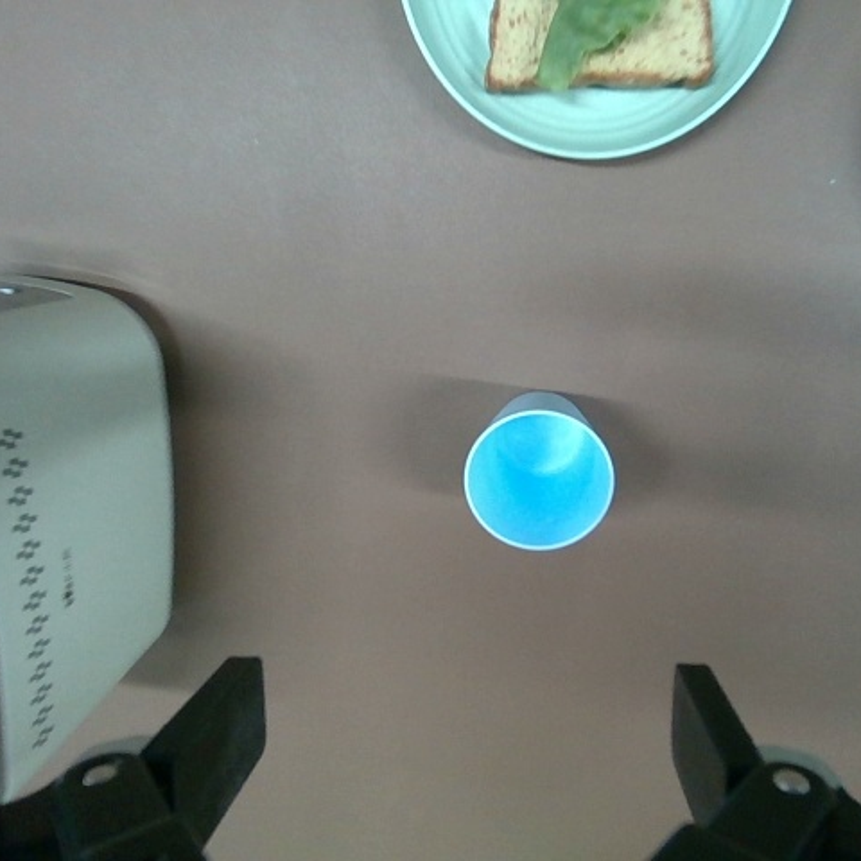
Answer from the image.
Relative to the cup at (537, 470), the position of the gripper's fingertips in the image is lower.
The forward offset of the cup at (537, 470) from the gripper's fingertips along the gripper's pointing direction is 0.280 meters.
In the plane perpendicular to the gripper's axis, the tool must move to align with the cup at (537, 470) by 0.025 meters right and 0.017 meters up.
